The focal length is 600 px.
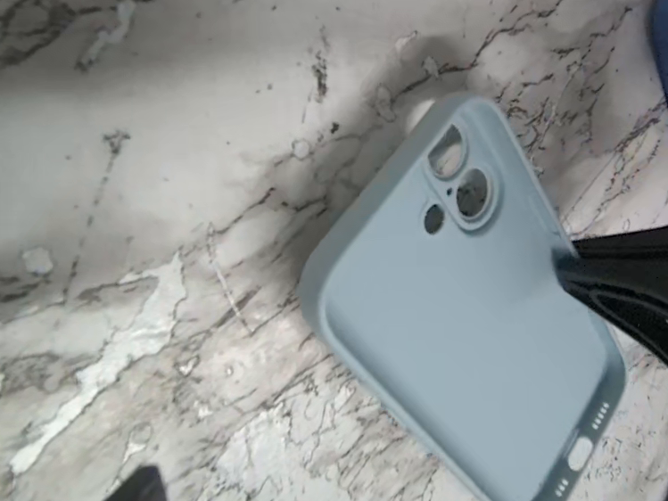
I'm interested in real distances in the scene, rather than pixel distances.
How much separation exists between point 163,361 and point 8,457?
0.032 m

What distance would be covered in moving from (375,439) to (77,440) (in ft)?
0.283

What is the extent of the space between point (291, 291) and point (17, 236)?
0.063 m

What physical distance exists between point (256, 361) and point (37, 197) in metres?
0.064

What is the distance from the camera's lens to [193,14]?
4.94 inches

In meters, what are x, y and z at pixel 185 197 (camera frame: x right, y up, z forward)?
(-0.032, 0.012, 0.137)

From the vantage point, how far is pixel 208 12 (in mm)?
127

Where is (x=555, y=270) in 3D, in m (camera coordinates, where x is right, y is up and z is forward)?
(0.077, -0.006, 0.201)

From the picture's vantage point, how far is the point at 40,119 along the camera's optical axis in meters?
0.118

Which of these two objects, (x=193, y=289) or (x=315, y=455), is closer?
(x=193, y=289)

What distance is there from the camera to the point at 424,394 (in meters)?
0.183

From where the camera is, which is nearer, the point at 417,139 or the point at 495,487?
the point at 417,139

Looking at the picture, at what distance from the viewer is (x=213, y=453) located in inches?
6.33

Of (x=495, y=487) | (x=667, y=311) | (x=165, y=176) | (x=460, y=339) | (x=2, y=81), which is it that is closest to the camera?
(x=2, y=81)

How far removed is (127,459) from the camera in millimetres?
149

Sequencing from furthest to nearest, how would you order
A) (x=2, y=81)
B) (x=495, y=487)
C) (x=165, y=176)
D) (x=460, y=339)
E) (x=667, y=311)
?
(x=495, y=487)
(x=460, y=339)
(x=667, y=311)
(x=165, y=176)
(x=2, y=81)

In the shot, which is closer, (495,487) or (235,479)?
(235,479)

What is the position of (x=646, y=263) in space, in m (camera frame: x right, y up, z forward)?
(0.093, -0.003, 0.170)

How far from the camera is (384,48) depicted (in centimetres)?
15.4

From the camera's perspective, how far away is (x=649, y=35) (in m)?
0.220

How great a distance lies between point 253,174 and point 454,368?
8.7 cm

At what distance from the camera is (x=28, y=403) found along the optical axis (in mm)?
133

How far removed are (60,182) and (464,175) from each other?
0.339ft
